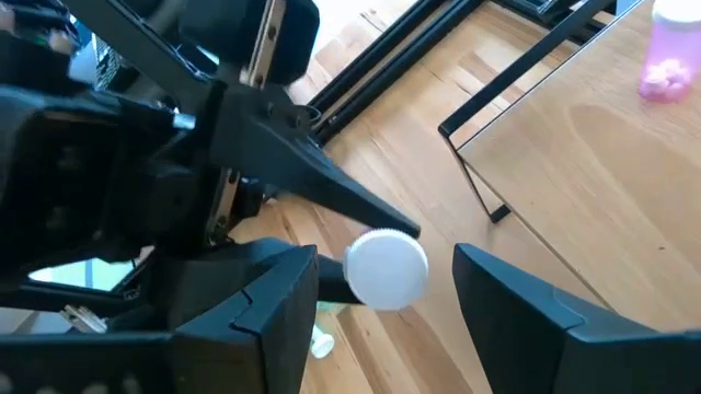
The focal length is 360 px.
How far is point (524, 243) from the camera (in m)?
0.343
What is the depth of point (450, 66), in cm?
47.1
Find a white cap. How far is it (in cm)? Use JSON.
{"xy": [386, 264], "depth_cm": 12.1}
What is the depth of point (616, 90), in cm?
20.8
